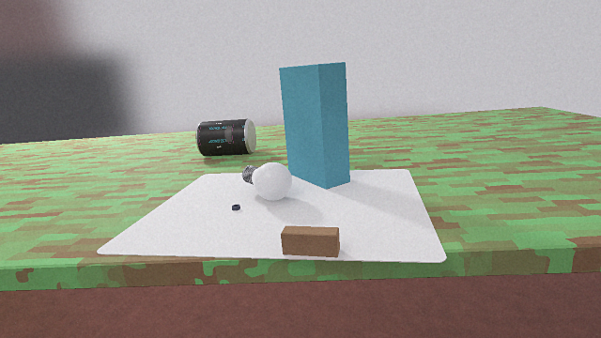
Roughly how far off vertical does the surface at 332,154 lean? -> About 0 deg
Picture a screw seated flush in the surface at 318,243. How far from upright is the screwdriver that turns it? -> About 90 deg
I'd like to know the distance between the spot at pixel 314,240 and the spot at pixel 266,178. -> About 14.0 cm
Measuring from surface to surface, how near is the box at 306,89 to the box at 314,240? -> About 15.5 cm
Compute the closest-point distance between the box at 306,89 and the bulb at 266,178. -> About 4.5 cm
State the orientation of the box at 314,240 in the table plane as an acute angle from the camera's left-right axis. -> About 13 deg
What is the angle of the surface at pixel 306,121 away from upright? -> About 0 deg
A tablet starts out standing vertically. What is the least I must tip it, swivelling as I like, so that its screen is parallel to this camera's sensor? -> About 17 deg
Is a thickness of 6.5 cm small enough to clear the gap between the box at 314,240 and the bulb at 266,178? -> Yes
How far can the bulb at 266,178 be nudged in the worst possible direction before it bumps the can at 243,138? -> About 19.3 cm
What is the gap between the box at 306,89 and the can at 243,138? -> About 15.7 cm
